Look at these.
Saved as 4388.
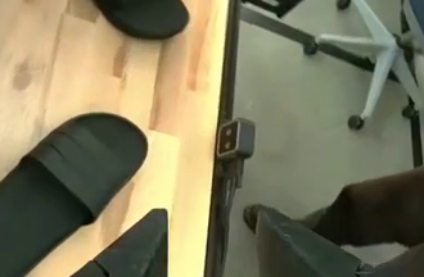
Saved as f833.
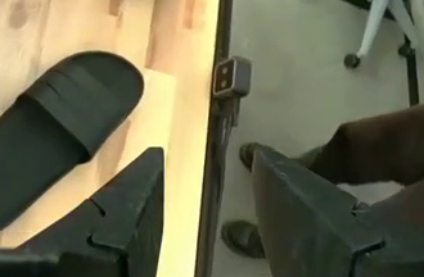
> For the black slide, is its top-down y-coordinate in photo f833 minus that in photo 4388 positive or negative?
negative
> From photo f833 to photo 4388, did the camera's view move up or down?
up
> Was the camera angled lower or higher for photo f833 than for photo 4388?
lower
